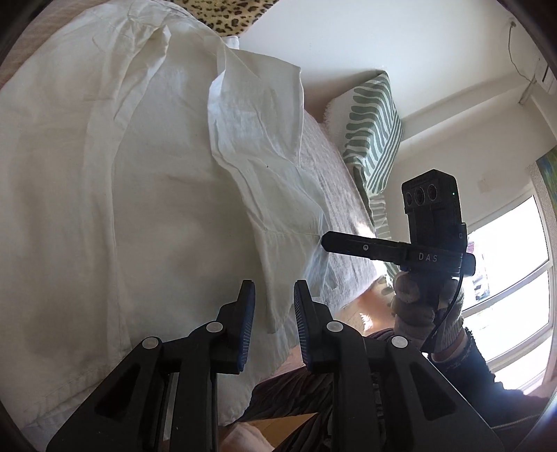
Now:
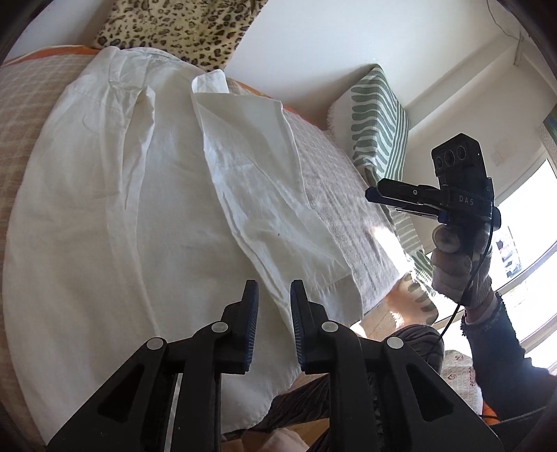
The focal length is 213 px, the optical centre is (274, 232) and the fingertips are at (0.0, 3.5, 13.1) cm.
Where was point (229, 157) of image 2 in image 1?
[232, 100]
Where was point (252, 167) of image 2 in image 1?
[252, 116]
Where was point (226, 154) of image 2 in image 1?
[230, 97]
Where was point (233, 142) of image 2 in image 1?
[243, 87]
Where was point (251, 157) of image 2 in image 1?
[257, 106]
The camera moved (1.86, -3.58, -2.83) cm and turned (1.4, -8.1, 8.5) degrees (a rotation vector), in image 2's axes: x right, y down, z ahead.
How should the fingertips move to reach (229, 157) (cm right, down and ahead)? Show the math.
Match in image 1: (232, 100)
Lens distortion: too large to triangulate
Depth: about 24.0 cm
Right of the camera: about -5.4 cm
Down from the camera: about -9.0 cm
From the fingertips = (right, down, depth) - fingertips = (-5.4, -9.0, 24.0) - (0.0, 3.5, 13.1) = (-5.4, -12.5, 10.9) cm
Between the fingers? no
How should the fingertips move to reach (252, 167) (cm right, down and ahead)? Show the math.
Match in image 1: (252, 116)
Lens distortion: too large to triangulate
Depth: about 25.2 cm
Right of the camera: about -2.8 cm
Down from the camera: about -7.9 cm
From the fingertips = (right, down, depth) - fingertips = (-2.8, -7.9, 25.2) - (0.0, 3.5, 13.1) = (-2.8, -11.4, 12.1) cm
Between the fingers? no
